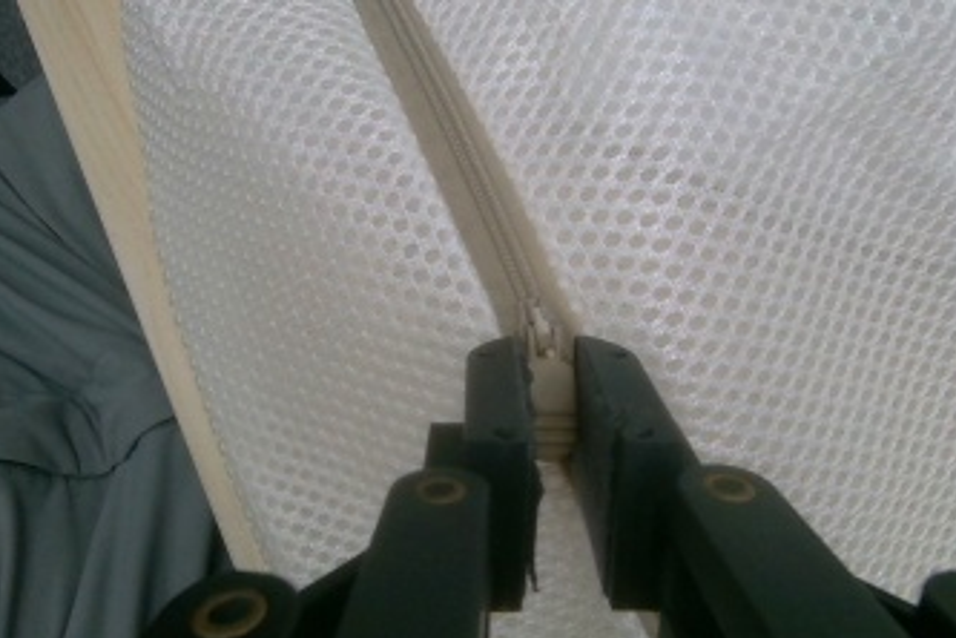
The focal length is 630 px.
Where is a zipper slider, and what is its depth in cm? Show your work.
Position in the image: (549, 349)
Opposite edges: (541, 309), (562, 459)
Size in pixels = sqrt((562 - 541)^2 + (459 - 309)^2) = 151 px
Actual size: about 2.6 cm
Depth = focal length * actual size / size in pixels = 630 * 2.6 / 151 = 10.8 cm
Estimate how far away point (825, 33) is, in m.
0.131
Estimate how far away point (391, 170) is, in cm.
11.5
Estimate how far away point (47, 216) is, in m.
0.244
